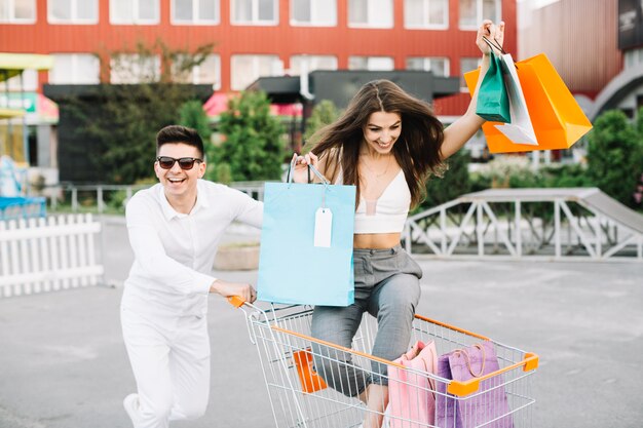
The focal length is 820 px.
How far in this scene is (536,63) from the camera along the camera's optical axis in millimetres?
3512

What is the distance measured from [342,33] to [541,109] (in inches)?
1517

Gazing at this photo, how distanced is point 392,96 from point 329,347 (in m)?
1.17

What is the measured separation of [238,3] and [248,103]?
720 inches

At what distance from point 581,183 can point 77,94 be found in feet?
59.6

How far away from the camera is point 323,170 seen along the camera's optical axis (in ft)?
13.1

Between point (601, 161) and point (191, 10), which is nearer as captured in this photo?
point (601, 161)

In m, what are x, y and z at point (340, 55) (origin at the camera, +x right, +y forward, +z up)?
(0.95, 41.00, 7.88)

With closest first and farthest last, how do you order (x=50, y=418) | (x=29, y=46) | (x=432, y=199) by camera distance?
(x=50, y=418) → (x=432, y=199) → (x=29, y=46)

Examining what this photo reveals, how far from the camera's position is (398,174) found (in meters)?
3.91

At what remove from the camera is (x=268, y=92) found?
2770cm

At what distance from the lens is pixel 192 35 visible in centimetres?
3994

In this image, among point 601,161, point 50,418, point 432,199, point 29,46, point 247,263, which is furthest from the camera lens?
point 29,46

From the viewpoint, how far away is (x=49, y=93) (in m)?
30.4

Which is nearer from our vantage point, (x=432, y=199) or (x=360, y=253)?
(x=360, y=253)

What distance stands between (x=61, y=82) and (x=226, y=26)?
8374mm

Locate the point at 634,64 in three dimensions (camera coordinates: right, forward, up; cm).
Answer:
(1799, 4731, 862)

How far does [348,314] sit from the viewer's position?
143 inches

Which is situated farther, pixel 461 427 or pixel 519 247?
pixel 519 247

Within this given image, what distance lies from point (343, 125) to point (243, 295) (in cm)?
93

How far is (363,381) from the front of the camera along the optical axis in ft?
11.5

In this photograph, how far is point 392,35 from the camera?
4197 cm

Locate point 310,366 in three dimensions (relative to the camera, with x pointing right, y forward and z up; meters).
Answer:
(-0.05, 3.56, -0.66)
